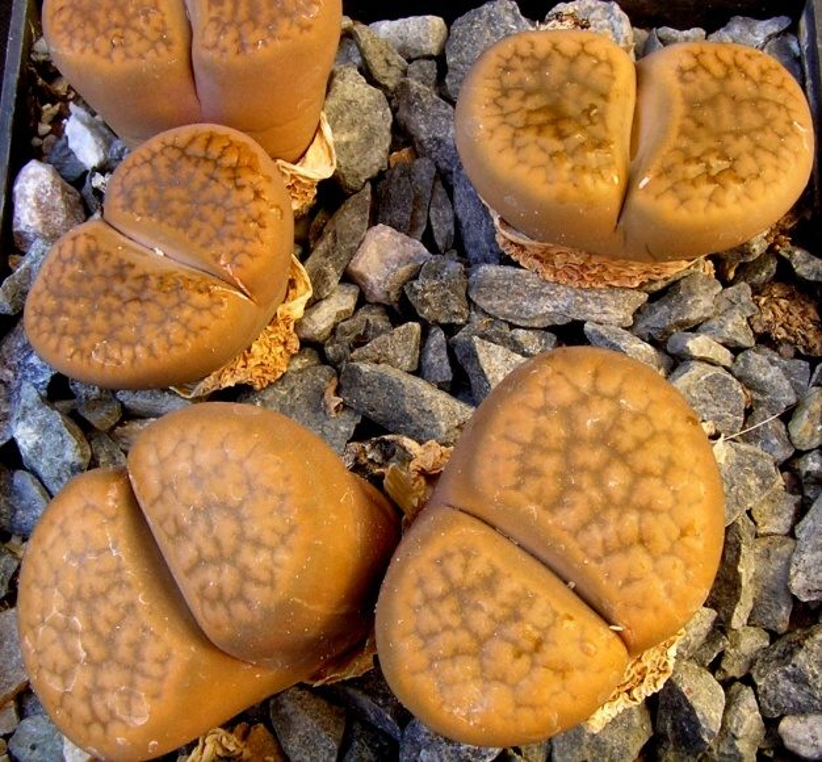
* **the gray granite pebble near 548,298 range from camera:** 128 mm
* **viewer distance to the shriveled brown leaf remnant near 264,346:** 125 mm
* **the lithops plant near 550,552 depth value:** 100 mm
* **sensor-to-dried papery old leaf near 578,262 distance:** 126 mm
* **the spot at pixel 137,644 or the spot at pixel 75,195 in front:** The spot at pixel 137,644
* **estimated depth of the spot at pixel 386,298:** 131 mm
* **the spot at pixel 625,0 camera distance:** 141 mm
